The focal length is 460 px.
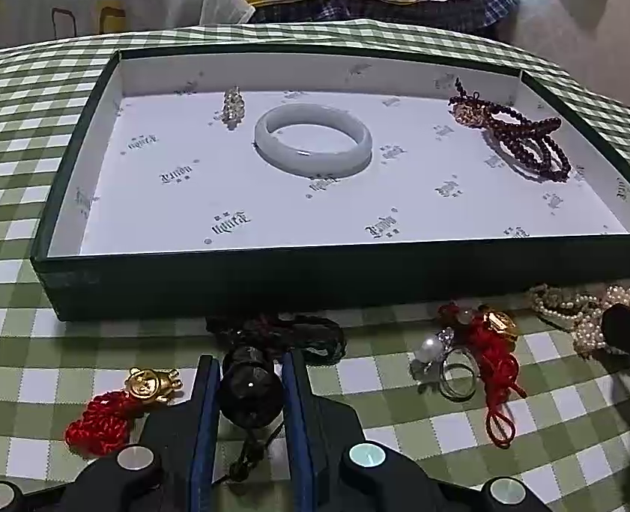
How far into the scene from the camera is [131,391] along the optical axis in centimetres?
13.8

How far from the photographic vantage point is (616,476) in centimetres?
13.8

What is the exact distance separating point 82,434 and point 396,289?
0.412 ft

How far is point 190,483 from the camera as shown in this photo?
0.07m

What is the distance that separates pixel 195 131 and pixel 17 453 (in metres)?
0.21

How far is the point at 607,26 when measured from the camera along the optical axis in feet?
4.25

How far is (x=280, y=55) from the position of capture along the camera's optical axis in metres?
0.31

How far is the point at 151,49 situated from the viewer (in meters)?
0.28

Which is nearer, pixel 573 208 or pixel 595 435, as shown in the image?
pixel 595 435

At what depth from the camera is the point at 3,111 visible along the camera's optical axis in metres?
0.28

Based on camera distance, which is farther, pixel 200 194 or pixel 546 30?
pixel 546 30

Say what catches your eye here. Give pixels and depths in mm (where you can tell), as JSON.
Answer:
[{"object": "dark bead necklace", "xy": [250, 391]}, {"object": "dark red bead bracelet", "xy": [520, 132]}, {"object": "gold bear charm", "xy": [151, 386], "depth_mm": 140}, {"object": "green tray", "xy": [359, 271], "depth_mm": 166}, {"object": "small brooch", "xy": [231, 104], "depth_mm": 281}, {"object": "white bangle", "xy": [312, 138]}]

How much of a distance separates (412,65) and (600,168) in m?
0.16

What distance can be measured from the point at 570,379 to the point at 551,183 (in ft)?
0.52

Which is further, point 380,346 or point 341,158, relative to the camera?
point 341,158

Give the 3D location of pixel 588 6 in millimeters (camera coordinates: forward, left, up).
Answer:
(1298, -1050, 904)

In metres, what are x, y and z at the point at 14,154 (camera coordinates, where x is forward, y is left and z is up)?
(0.235, 0.183, 0.064)

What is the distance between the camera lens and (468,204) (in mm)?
248
